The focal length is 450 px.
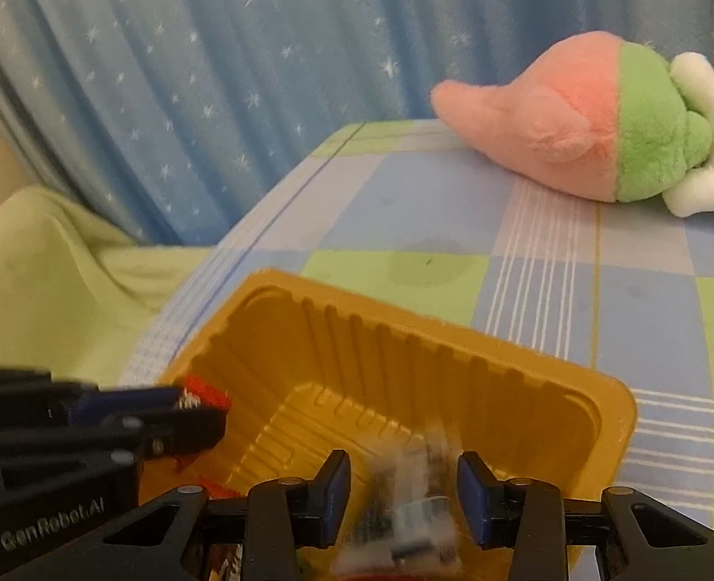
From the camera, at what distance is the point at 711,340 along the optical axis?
0.676 feet

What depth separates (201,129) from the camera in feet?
2.458

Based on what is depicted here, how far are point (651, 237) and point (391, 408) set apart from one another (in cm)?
22.5

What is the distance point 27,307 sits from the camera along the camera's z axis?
0.900 metres

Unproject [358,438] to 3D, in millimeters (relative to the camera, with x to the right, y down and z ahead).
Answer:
(0, 80, 238)

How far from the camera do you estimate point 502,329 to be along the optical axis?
26.3cm

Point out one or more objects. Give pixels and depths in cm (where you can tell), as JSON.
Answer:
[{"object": "tray", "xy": [587, 393], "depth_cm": 15.0}, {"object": "blurred clear-and-dark snack packet", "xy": [404, 516]}]

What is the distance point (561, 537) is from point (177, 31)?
788mm

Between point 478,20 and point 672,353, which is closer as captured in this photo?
point 672,353

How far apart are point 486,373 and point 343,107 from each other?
0.560 meters

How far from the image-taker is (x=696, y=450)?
0.168 m

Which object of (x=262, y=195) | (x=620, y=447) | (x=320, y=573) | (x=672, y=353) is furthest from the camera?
(x=262, y=195)

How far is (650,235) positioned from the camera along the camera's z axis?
0.281 meters

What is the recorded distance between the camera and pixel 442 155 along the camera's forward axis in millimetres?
450

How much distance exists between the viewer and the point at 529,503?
7.8 cm

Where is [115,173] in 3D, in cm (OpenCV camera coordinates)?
(-60.2, -30.4, 99.5)

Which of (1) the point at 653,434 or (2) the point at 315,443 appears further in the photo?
(2) the point at 315,443

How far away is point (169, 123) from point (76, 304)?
0.513m
